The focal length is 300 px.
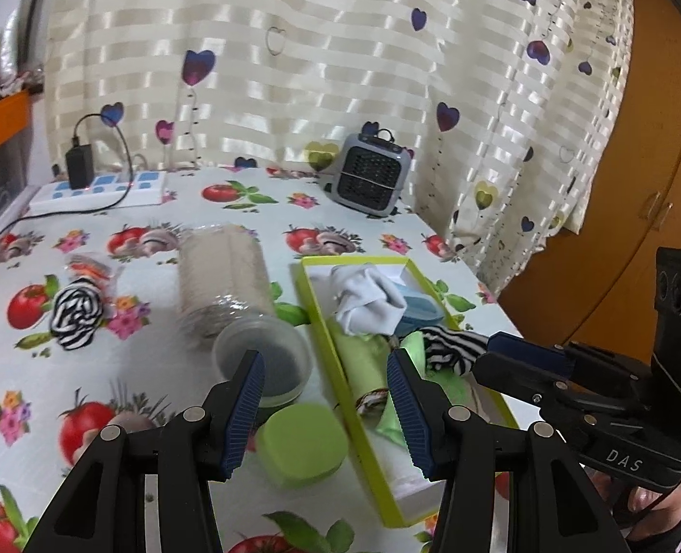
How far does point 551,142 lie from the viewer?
63.9cm

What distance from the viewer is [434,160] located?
0.618 metres

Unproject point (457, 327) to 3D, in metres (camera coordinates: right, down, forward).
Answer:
(0.131, 0.056, 0.311)

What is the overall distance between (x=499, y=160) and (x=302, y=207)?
51.6cm

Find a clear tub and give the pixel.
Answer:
(284,361)

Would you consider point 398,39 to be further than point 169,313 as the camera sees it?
Yes

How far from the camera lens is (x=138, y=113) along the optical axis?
373 millimetres

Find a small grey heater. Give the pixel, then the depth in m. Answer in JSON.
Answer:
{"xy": [371, 180], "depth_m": 0.483}

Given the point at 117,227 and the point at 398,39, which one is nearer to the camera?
the point at 117,227

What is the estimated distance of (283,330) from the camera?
0.213 m

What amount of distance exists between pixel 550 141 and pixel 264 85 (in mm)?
781

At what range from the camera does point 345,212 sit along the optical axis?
0.512 meters

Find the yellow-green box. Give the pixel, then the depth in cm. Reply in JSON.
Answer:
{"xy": [374, 469], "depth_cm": 18.0}

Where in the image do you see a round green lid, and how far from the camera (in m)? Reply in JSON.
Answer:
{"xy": [301, 444], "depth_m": 0.153}

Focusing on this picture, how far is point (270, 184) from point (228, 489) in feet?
1.603

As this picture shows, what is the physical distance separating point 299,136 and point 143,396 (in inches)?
20.11

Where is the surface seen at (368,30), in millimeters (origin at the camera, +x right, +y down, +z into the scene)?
(60, -455, 409)

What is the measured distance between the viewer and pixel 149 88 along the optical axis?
1.152 feet

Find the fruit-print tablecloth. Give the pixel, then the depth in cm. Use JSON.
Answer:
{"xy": [128, 378], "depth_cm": 19.4}

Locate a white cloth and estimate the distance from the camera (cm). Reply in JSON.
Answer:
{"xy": [366, 302], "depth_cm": 23.5}

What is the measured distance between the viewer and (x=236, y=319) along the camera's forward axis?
21.0 cm

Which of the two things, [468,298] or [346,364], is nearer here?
[346,364]

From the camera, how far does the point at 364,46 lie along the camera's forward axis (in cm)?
43.1
